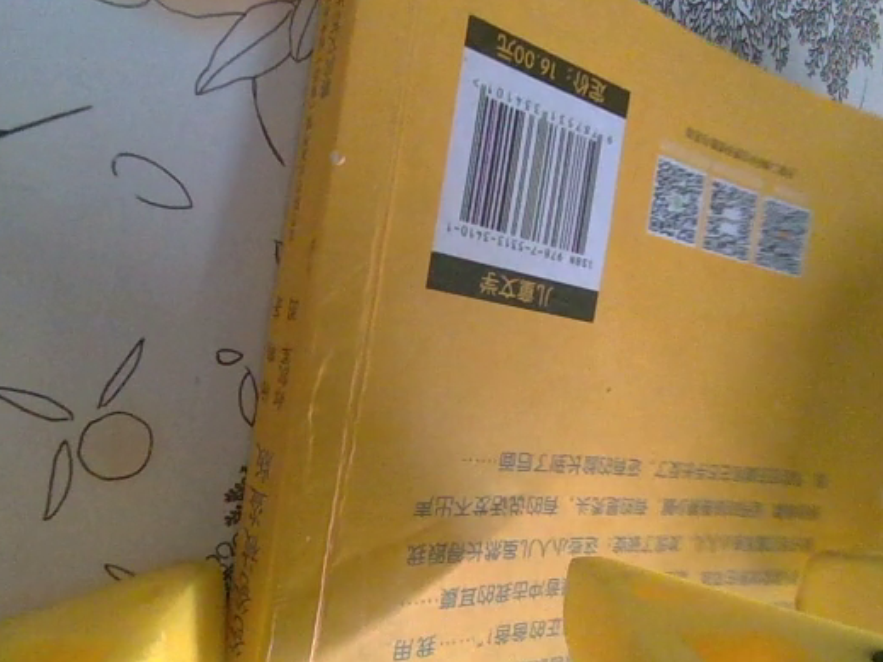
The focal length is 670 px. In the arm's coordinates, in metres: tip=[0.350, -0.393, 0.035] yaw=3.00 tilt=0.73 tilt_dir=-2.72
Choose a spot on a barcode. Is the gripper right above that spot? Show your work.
Barcode: at (524, 176)
Going straight down, the gripper lands at: (388, 583)
Offset right in the image ≈ 0.025 m
Offset up in the image ≈ 0.059 m
Image right, in the arm's axes = (cos(yaw), sin(yaw)) = (cos(3.00), sin(3.00)) = (-0.990, 0.141)
Image up, in the arm's axes = (-sin(yaw), cos(yaw)) = (-0.141, -0.990)
Move = offset right × image right + offset up × image up = 0.025 × (-0.990, 0.141) + 0.059 × (-0.141, -0.990) = (-0.033, -0.055) m
Target = tip + move = (0.350, -0.393) + (-0.033, -0.055) = (0.317, -0.448) m
Length of the move = √((-0.033)² + (-0.055)²) = 0.064 m
Lined up (within 0.02 m)? 0.064 ≥ 0.02, so no
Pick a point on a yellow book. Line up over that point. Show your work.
Yellow book: at (550, 380)
Going straight down, the gripper lands at: (388, 583)
Offset right in the image ≈ 0.031 m
Offset up in the image ≈ 0.027 m
Image right, in the arm's axes = (cos(yaw), sin(yaw)) = (cos(3.00), sin(3.00)) = (-0.990, 0.141)
Image up, in the arm's axes = (-sin(yaw), cos(yaw)) = (-0.141, -0.990)
Move = offset right × image right + offset up × image up = 0.031 × (-0.990, 0.141) + 0.027 × (-0.141, -0.990) = (-0.034, -0.022) m
Target = tip + move = (0.350, -0.393) + (-0.034, -0.022) = (0.316, -0.415) m
Length of the move = √((-0.034)² + (-0.022)²) = 0.040 m
Already lined up (within 0.02 m)? 0.040 ≥ 0.02, so no
